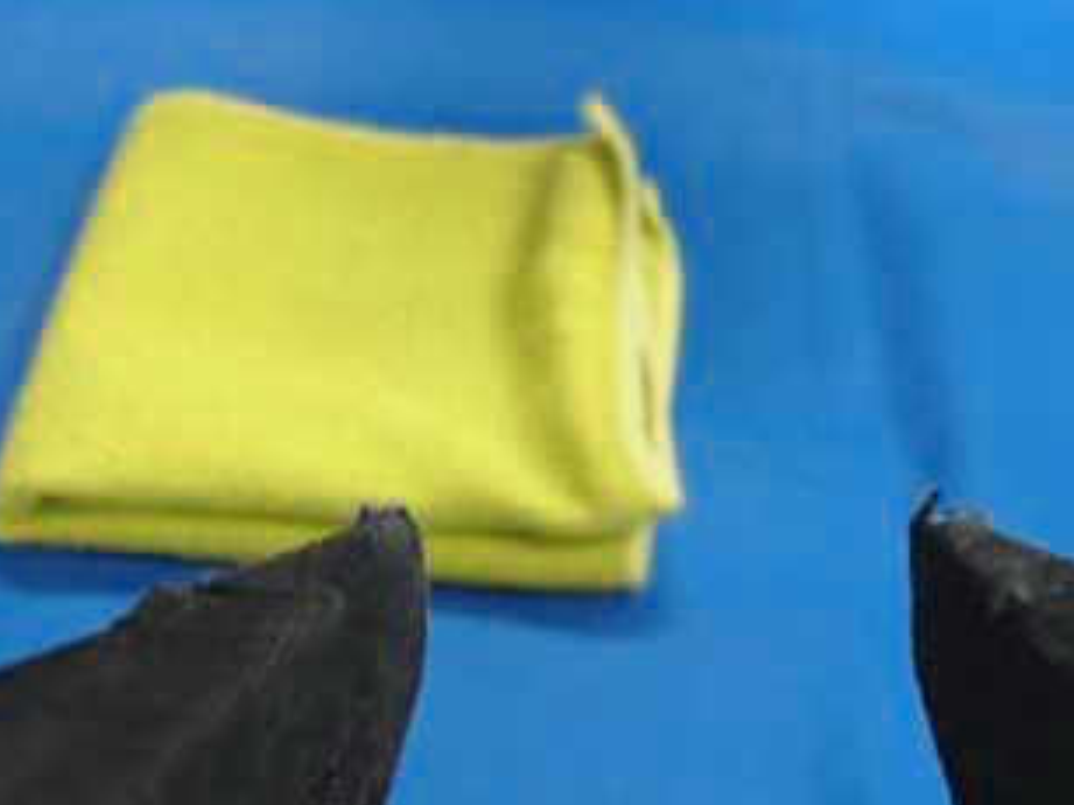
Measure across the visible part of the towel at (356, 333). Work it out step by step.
Physical size ~ 14.7 cm
Edge pixels: (47, 315), (679, 352)
Apparent size = sqrt((679 - 47)**2 + (352 - 315)**2) = 633 px
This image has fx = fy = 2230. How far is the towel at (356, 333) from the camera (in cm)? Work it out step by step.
Distance from the camera = focal length * physical size / apparent size = 2230 * 14.7 / 633 = 51.8 cm
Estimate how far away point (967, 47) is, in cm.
66.9
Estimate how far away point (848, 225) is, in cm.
59.3
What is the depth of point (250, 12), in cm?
64.7
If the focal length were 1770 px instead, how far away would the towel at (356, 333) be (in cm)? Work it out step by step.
Distance from the camera = focal length * physical size / apparent size = 1770 * 14.7 / 633 = 41.1 cm
